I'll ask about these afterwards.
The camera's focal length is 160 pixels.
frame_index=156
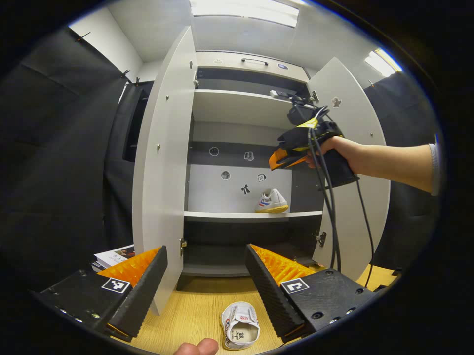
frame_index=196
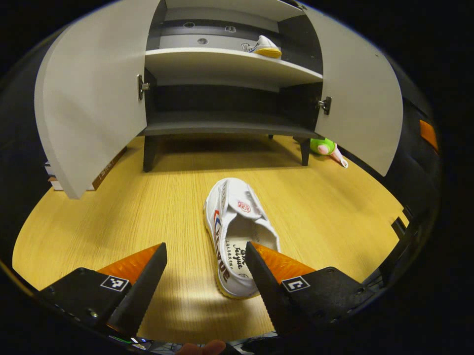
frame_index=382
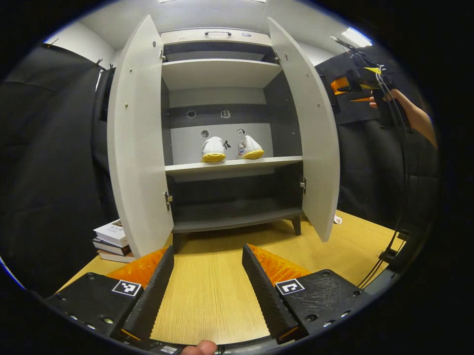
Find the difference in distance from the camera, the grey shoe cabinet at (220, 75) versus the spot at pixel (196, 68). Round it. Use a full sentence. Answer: The grey shoe cabinet at (220, 75) is more remote from the camera than the spot at pixel (196, 68) by 3 in.
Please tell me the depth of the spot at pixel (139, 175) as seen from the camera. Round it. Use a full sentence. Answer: Seen from the camera, the spot at pixel (139, 175) lies at a depth of 10 in.
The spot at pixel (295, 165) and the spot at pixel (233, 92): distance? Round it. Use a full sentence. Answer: From the spot at pixel (295, 165) to the spot at pixel (233, 92) it is 20 in.
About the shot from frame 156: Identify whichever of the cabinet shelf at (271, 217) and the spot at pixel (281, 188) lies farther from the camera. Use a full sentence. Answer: Of the cabinet shelf at (271, 217) and the spot at pixel (281, 188), the camera is farther from the spot at pixel (281, 188).
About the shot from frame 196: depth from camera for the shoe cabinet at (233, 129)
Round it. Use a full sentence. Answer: The shoe cabinet at (233, 129) has a depth from the camera of 13 in.
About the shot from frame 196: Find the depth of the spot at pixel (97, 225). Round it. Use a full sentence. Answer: Looking through the camera, the spot at pixel (97, 225) is about 8 in away.
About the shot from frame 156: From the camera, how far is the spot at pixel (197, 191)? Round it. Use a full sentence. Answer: The spot at pixel (197, 191) lies at roughly 24 in from the camera.
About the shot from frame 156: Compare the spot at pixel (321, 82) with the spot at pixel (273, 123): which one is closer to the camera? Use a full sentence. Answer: The spot at pixel (321, 82) and the spot at pixel (273, 123) differ in depth, and the closer of them is the spot at pixel (321, 82).
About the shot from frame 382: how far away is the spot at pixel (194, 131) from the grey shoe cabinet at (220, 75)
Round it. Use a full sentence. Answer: The actual distance between the grey shoe cabinet at (220, 75) and the spot at pixel (194, 131) is close to 13 in.
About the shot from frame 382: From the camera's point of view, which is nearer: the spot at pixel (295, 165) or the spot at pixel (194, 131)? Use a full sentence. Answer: Weighing the spot at pixel (295, 165) against the spot at pixel (194, 131) for camera distance, the nearer is the spot at pixel (295, 165).
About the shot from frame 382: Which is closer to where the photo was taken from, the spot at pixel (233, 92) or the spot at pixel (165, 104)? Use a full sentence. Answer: Checking the spot at pixel (233, 92) against the spot at pixel (165, 104), the one with less depth is the spot at pixel (165, 104).
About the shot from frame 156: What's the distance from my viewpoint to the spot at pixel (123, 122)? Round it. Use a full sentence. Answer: The range from the camera to the spot at pixel (123, 122) is 28 in.
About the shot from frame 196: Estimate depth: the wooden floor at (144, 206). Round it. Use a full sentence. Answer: The wooden floor at (144, 206) sits 10 in from the camera.
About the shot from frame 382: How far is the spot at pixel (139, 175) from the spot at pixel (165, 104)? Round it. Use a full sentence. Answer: A straight line from the spot at pixel (139, 175) to the spot at pixel (165, 104) would be 17 in long.
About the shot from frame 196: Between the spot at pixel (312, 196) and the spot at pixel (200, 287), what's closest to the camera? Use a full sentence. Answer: Comparing the spot at pixel (312, 196) and the spot at pixel (200, 287), the smaller distance from the camera belongs to the spot at pixel (200, 287).
